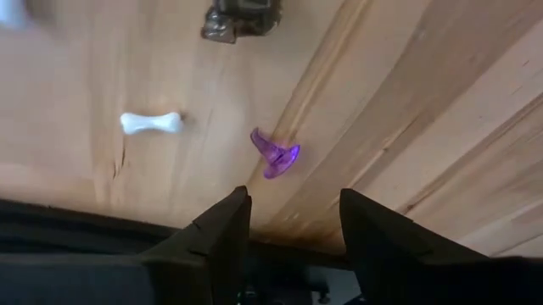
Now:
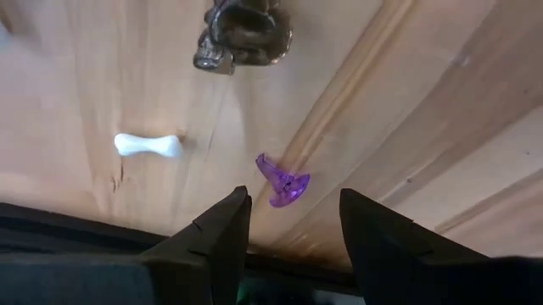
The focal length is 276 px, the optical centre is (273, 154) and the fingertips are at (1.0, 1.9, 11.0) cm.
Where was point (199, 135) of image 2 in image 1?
[199, 110]
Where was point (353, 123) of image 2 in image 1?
[335, 93]
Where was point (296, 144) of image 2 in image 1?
[287, 116]
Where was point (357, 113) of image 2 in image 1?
[338, 84]
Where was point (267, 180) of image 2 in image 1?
[261, 154]
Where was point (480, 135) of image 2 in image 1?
[440, 102]
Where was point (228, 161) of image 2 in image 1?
[225, 136]
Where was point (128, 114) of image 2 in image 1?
[132, 93]
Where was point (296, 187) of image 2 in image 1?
[287, 158]
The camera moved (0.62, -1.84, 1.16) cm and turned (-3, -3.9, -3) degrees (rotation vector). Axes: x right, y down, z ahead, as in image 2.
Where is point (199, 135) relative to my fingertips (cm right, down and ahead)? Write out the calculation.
Match in image 1: (199, 110)
Lens distortion: small
Without the rotation = (199, 110) rotated by (3, 3.9, 3) degrees = (221, 93)
Parallax in y = 93 - 135 = -42 px
Pixels from centre = 93 - 154 = -61 px
Depth = (focal length * move down - pixels from centre * move ahead) / parallax = (276 * (-1.84) - (-61) * 1.16) / (-42) = (-507.84 - (-70.76)) / (-42) = -437.08 / (-42) = 10.4 cm
Right of the camera = (x - centre x) * depth / focal length = (199 - 273) * 10.4 / 276 = -2.8 cm
Down from the camera = (y - centre y) * depth / focal length = (135 - 154) * 10.4 / 276 = -0.7 cm
From the fingertips = (right, down, depth) - fingertips = (-2.8, -0.7, 10.4) - (1.0, 1.9, 11.0) = (-3.8, -2.6, -0.6) cm
Between the fingers? no
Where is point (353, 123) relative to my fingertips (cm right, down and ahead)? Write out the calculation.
Match in image 1: (335, 93)
Lens distortion: small
Without the rotation = (335, 93) rotated by (3, 3.9, 3) degrees = (360, 80)
Parallax in y = 80 - 123 = -43 px
Pixels from centre = 80 - 154 = -74 px
Depth = (focal length * move down - pixels from centre * move ahead) / parallax = (276 * (-1.84) - (-74) * 1.16) / (-43) = (-507.84 - (-85.84)) / (-43) = -422 / (-43) = 9.8 cm
Right of the camera = (x - centre x) * depth / focal length = (353 - 273) * 9.8 / 276 = 2.8 cm
Down from the camera = (y - centre y) * depth / focal length = (123 - 154) * 9.8 / 276 = -1.1 cm
From the fingertips = (right, down, depth) - fingertips = (2.8, -1.1, 9.8) - (1.0, 1.9, 11.0) = (1.8, -3.0, -1.2) cm
Between the fingers? no
